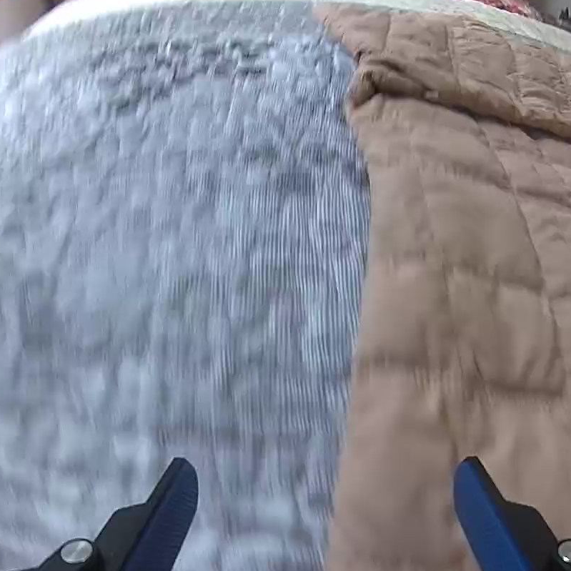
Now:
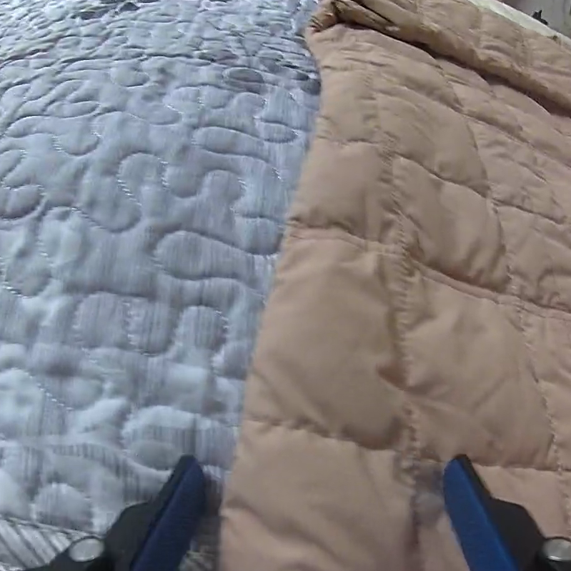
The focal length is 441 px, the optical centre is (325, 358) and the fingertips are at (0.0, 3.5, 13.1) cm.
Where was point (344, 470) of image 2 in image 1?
out of view
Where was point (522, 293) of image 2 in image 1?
out of view
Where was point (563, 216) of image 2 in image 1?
out of view
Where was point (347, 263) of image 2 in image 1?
[412, 405]
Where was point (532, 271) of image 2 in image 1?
out of view
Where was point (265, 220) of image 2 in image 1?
[331, 348]
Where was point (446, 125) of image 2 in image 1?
[496, 215]
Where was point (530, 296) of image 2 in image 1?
out of view
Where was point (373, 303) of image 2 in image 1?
[437, 444]
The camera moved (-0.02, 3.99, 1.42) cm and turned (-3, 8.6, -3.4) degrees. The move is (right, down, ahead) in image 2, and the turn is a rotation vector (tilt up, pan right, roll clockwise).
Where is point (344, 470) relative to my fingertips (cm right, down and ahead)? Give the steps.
Match in image 1: out of view, so can't triangulate
Estimated depth ≈ 11.7 cm
Right of the camera = (x - centre x) × depth / focal length = (344 - 325) × 11.7 / 441 = 0.5 cm
Down from the camera = (y - centre y) × depth / focal length = (470 - 358) × 11.7 / 441 = 3.0 cm
From the fingertips = (right, down, depth) - fingertips = (0.5, 3.0, 11.7) - (0.0, 3.5, 13.1) = (0.5, -0.5, -1.4) cm
If I closed now, would that point be between the fingertips? yes
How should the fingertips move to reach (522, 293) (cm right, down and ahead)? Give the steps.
Match in image 1: out of view, so can't triangulate
Estimated depth ≈ 17.1 cm
Right of the camera ≈ 8.3 cm
Down from the camera ≈ -2.7 cm
From the fingertips = (right, down, depth) - fingertips = (8.3, -2.7, 17.1) - (0.0, 3.5, 13.1) = (8.3, -6.2, 4.0) cm
If I closed now, would that point be between the fingertips? no
